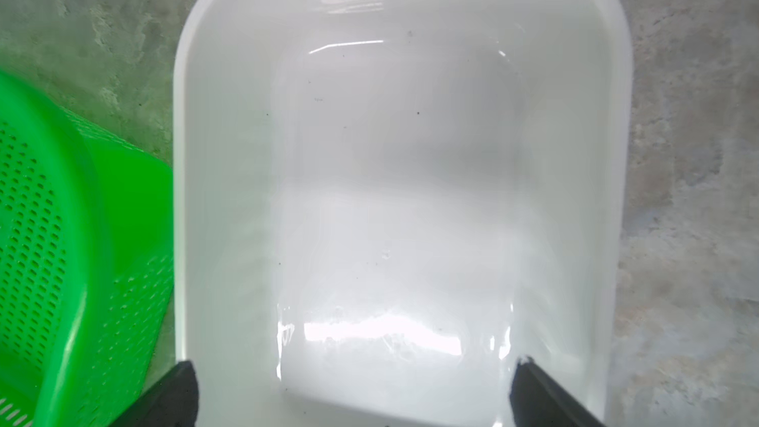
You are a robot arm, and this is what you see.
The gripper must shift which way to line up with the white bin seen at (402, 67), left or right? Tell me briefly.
Right, as far as I can tell.
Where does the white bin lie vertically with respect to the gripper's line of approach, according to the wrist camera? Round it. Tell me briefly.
6 centimetres up relative to the gripper axis.
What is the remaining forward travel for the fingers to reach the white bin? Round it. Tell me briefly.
About 13 centimetres.
